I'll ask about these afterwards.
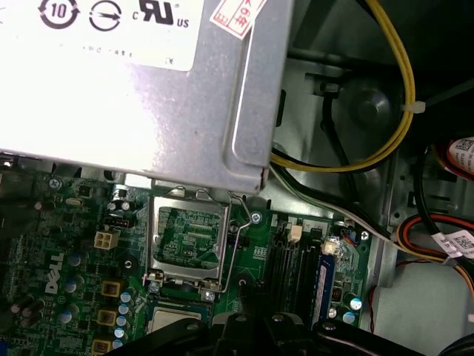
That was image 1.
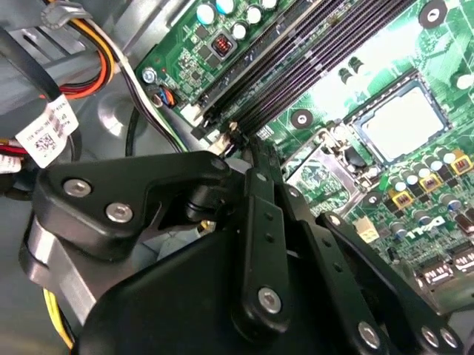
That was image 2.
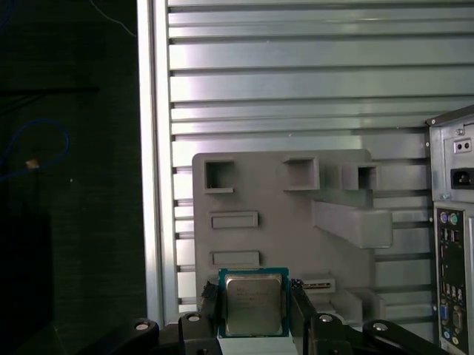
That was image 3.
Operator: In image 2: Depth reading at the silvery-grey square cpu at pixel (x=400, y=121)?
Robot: I'd estimate 0.156 m.
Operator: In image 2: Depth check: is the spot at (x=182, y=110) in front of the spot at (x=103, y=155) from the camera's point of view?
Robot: Yes
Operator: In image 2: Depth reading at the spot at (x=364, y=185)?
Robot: The camera is 0.181 m from the spot at (x=364, y=185).
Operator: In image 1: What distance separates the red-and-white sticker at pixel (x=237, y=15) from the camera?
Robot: The red-and-white sticker at pixel (x=237, y=15) sits about 0.053 m away.
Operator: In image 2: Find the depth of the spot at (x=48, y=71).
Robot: Depth: 0.100 m.
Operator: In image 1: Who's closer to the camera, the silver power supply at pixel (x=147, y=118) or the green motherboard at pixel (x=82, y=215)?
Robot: The silver power supply is nearer the lens.
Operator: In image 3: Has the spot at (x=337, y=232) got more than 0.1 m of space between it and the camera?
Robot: Yes
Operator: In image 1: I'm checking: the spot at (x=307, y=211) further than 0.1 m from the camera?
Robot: Yes
